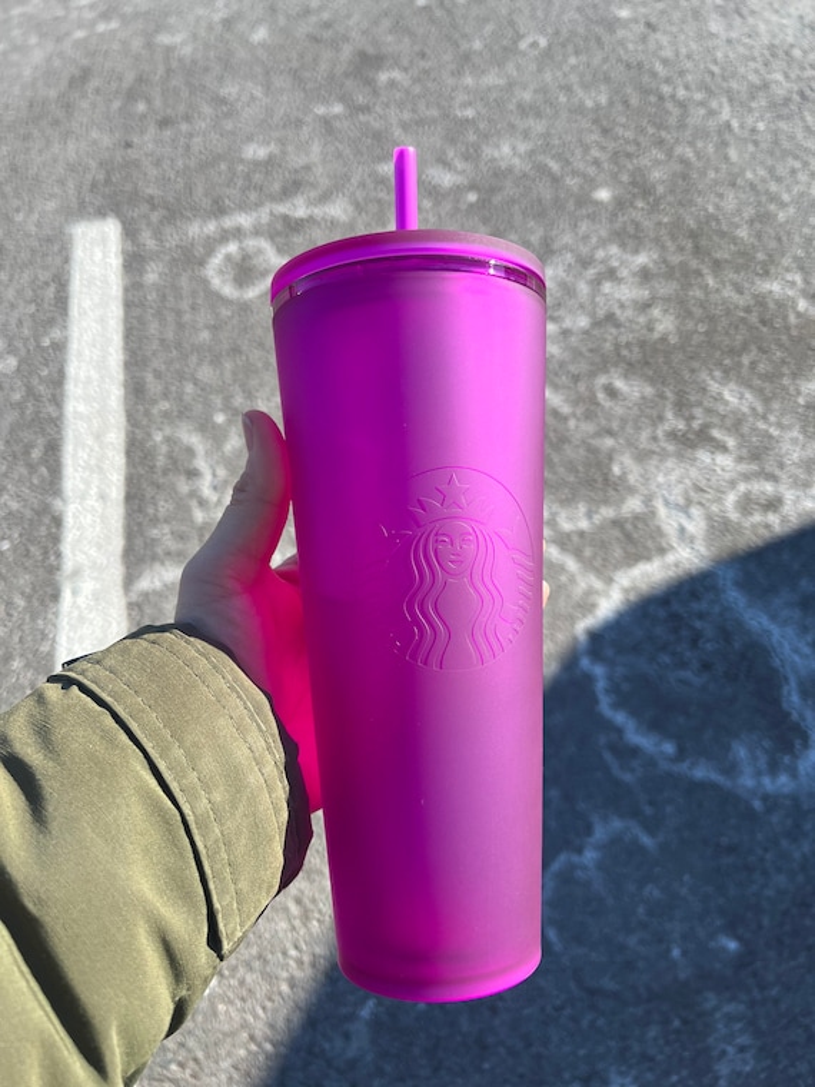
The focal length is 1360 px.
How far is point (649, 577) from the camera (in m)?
0.70
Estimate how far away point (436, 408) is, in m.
0.46
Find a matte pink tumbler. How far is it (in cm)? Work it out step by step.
Position in the image: (421, 589)
Endpoints: (403, 149), (443, 996)
Size in pixels = √((443 − 403)² + (996 − 149)²) = 848 px
True size ≈ 29.4 cm
Distance from the camera = focal length × true size ÷ size in pixels = 1360 × 29.4 ÷ 848 = 47.2 cm
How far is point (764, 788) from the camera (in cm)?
66.5
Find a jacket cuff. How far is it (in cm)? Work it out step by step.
Position in the image: (209, 764)
Endpoints: (140, 630), (275, 893)
Size in pixels = √((275 − 140)² + (893 − 630)²) = 296 px
True size ≈ 10.3 cm
Distance from the camera = focal length × true size ÷ size in pixels = 1360 × 10.3 ÷ 296 = 47.3 cm
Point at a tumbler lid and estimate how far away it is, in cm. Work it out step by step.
Position in the image: (411, 248)
Endpoints: (273, 276), (528, 251)
Size in pixels = √((528 − 273)² + (276 − 251)²) = 256 px
True size ≈ 8.6 cm
Distance from the camera = focal length × true size ÷ size in pixels = 1360 × 8.6 ÷ 256 = 45.7 cm
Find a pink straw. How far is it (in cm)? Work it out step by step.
Position in the image: (406, 188)
Endpoints: (403, 148), (408, 229)
Size in pixels = √((408 − 403)² + (229 − 148)²) = 81 px
True size ≈ 2.9 cm
Distance from the camera = focal length × true size ÷ size in pixels = 1360 × 2.9 ÷ 81 = 48.7 cm
